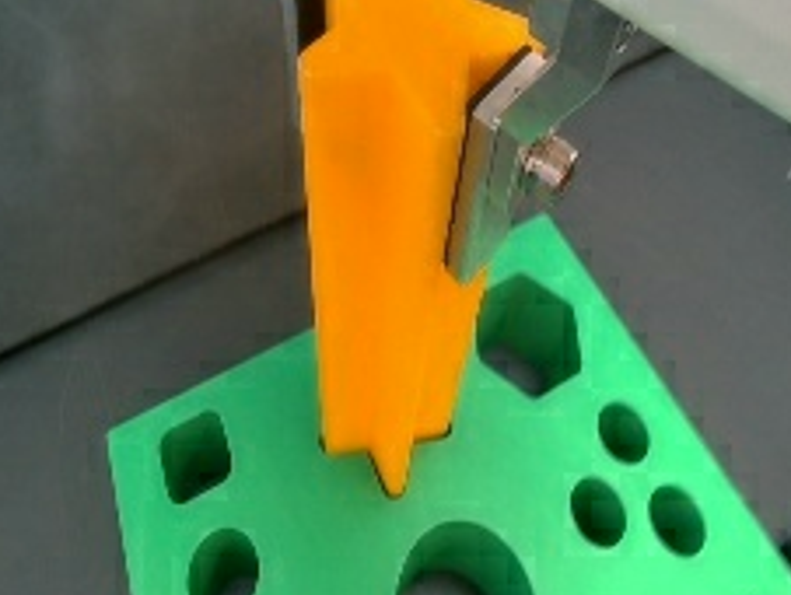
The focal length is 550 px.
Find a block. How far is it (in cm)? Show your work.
Pixel: (624, 575)
Endpoints: (113, 470), (719, 470)
Apparent size = 719 − 113 = 606 px
Actual size ≈ 25.1 cm
Distance = focal length × actual size / apparent size = 550 × 25.1 / 606 = 22.8 cm
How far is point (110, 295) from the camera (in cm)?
31.3
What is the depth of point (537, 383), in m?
0.303
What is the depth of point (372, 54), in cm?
12.0
